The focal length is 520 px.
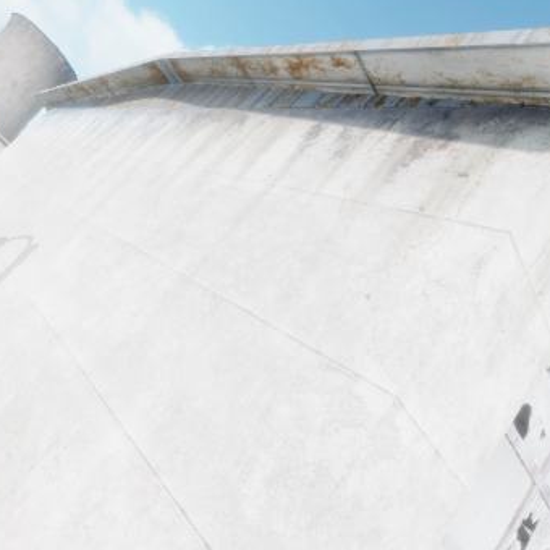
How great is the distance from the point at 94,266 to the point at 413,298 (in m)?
4.44

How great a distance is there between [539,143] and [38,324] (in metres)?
5.75

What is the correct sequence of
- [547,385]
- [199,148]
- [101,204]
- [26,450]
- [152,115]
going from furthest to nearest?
[152,115] → [547,385] → [101,204] → [199,148] → [26,450]

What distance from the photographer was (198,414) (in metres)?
4.03

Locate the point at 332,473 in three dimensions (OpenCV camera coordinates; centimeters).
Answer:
(32, 113, 320)

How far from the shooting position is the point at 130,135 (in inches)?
379

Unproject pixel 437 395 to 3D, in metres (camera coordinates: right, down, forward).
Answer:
(1.04, 0.76, 3.58)

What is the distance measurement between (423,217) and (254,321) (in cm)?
159

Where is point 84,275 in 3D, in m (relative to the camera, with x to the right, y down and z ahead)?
(-2.48, -0.01, 6.60)

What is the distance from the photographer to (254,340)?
423 centimetres

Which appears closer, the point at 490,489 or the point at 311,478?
the point at 311,478

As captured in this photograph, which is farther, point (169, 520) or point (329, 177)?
point (329, 177)

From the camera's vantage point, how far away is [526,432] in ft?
36.4

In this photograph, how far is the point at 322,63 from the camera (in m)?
6.01

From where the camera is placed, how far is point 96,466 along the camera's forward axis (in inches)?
167

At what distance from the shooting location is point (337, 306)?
4007 mm

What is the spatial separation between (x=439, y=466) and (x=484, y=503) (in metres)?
22.4

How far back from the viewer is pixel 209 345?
4.47 m

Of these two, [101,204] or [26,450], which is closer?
[26,450]

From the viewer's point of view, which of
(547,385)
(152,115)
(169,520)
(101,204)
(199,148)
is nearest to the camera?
(169,520)

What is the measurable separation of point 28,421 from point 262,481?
2922 millimetres

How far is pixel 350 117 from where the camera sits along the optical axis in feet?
18.8

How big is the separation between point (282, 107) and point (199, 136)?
1.53 m
